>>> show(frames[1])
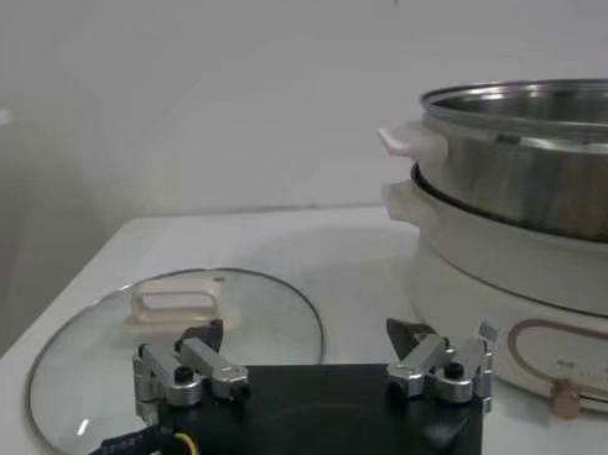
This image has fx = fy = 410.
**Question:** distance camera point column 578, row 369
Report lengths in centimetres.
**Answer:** 29.1 centimetres

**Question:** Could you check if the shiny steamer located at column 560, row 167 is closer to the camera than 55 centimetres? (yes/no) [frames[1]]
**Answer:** yes

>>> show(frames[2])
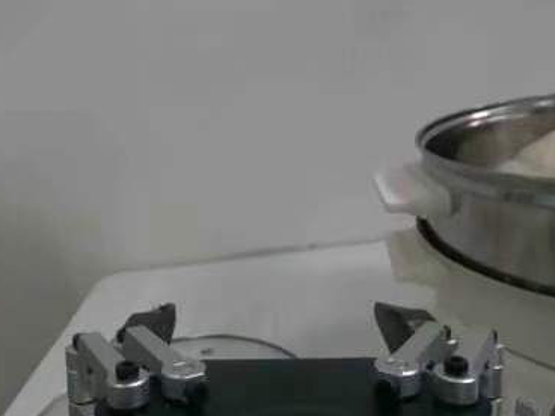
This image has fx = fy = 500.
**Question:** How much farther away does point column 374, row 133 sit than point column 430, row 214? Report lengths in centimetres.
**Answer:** 35.3 centimetres

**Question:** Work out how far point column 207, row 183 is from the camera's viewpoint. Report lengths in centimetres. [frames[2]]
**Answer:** 73.0 centimetres

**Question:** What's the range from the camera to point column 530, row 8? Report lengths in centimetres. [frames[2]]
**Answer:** 65.1 centimetres

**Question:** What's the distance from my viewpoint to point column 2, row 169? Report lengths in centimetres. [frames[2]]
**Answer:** 71.9 centimetres

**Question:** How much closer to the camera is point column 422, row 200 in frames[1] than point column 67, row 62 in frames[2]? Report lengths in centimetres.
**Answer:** 31.4 centimetres

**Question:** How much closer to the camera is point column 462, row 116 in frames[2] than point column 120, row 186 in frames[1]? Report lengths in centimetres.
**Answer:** 23.4 centimetres

